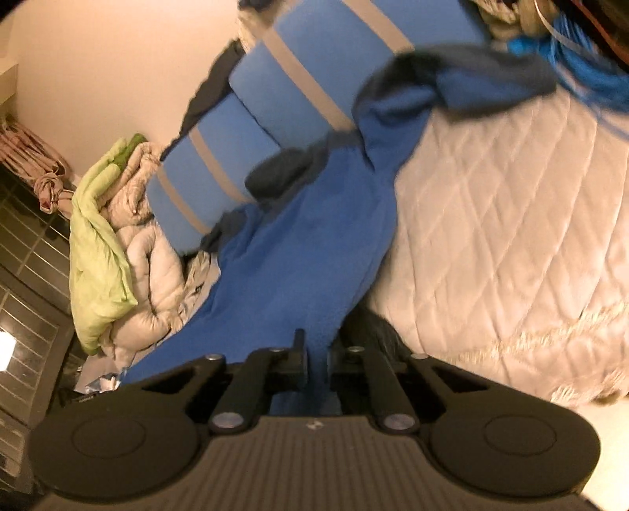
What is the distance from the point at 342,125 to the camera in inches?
24.63

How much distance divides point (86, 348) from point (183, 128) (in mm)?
1053

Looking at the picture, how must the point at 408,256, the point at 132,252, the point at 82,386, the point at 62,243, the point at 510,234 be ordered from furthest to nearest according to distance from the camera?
the point at 62,243, the point at 82,386, the point at 132,252, the point at 408,256, the point at 510,234

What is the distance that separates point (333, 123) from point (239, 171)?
0.316m

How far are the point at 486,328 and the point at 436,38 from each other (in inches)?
21.82

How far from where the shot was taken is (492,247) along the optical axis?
24.5cm

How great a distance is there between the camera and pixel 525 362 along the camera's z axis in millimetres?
184

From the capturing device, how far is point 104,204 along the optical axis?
0.969 metres

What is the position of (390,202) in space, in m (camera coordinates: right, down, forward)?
(0.103, -0.081, 0.362)

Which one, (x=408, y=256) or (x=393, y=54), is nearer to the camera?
(x=408, y=256)

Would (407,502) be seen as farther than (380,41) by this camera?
No

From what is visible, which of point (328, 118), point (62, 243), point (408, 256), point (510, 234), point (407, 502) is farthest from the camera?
point (62, 243)

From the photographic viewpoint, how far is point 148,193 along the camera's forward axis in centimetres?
98.9

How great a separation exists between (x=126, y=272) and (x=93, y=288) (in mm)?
140

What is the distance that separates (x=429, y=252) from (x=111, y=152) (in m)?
1.328

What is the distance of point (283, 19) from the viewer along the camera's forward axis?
50.6 centimetres

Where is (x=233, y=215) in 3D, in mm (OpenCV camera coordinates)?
(-211, -131, 762)

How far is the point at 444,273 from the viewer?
275mm

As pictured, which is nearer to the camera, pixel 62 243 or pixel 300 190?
pixel 300 190

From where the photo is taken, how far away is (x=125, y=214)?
97.8 cm

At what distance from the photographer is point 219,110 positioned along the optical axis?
2.427ft

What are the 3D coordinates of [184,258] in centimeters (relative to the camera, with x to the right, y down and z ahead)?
(-52.2, -2.3, 112.4)

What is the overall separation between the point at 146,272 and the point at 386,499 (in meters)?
1.106
